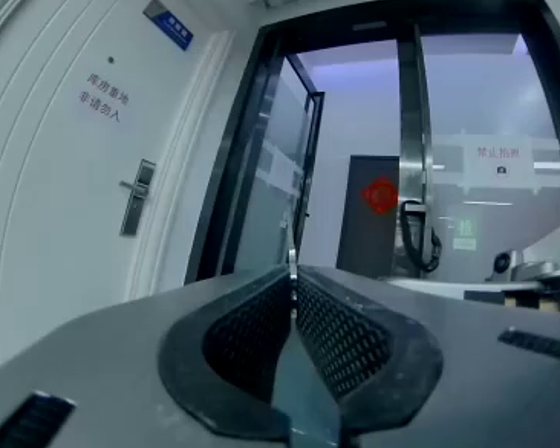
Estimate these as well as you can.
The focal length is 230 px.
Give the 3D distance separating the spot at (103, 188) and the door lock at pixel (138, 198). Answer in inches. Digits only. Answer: 6.2
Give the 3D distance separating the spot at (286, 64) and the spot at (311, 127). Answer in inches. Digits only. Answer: 23.4
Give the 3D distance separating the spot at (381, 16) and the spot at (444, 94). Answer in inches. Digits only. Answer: 25.8
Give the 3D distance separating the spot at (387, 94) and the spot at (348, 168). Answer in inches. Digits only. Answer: 60.9
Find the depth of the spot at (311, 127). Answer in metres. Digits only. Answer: 1.858
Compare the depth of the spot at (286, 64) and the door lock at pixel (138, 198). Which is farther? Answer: spot at (286, 64)
